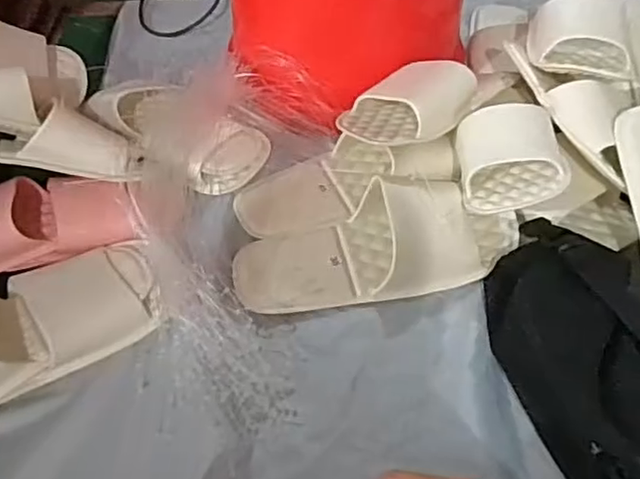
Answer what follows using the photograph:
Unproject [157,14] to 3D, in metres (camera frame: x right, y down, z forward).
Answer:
(-0.232, -0.322, 0.868)

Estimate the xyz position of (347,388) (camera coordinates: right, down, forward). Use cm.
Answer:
(2.3, 12.3, 50.2)

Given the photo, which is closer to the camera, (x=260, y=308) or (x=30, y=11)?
(x=260, y=308)

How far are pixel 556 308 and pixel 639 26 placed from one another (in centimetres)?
37.8

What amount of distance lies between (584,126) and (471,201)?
13.1 cm

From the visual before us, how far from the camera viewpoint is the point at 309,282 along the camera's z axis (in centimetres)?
56.0

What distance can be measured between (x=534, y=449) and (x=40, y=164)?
0.49 m

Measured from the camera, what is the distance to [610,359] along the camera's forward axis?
1.442 ft

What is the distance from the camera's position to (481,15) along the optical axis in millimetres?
850

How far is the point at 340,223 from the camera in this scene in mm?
601

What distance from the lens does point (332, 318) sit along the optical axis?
54.5 centimetres

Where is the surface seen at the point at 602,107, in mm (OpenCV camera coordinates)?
(263, -123, 567)

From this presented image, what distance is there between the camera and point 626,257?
533mm

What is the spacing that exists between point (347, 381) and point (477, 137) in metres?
0.26

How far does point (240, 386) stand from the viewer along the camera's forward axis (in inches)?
19.41

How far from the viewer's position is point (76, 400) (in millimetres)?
497

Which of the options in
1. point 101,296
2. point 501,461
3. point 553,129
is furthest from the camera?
point 553,129

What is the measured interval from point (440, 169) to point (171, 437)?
0.35m

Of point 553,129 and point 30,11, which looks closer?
point 553,129

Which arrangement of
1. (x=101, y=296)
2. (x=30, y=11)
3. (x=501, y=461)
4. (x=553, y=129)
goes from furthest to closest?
(x=30, y=11), (x=553, y=129), (x=101, y=296), (x=501, y=461)

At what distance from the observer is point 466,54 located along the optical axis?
76.5 cm

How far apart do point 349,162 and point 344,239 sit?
10.7 centimetres

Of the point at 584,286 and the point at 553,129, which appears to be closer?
the point at 584,286
